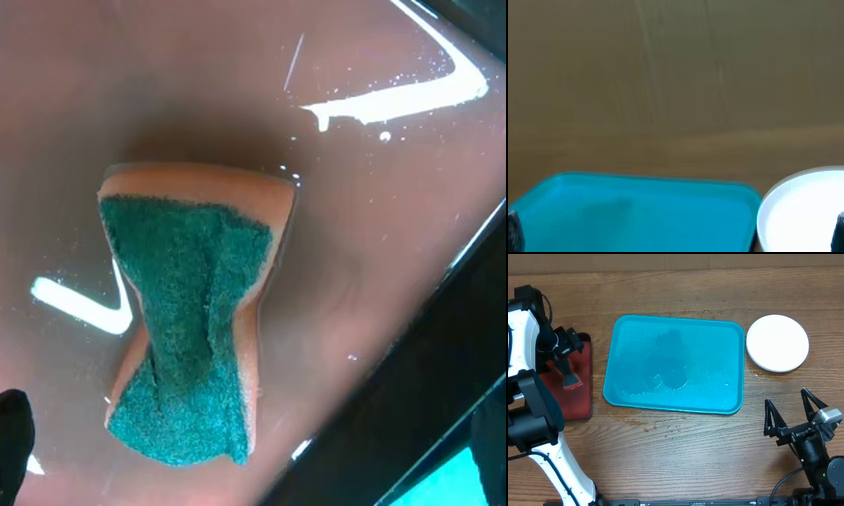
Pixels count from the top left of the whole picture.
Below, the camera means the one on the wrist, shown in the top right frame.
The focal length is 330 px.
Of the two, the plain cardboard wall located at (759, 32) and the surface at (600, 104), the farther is the surface at (600, 104).
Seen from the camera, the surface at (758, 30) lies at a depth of 57 centimeters.
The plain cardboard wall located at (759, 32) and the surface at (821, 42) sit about 11 centimeters from each other.
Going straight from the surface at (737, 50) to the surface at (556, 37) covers 41 centimeters.
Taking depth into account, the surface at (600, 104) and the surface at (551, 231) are 35 centimeters apart.
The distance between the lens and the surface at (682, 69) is 66 centimeters.
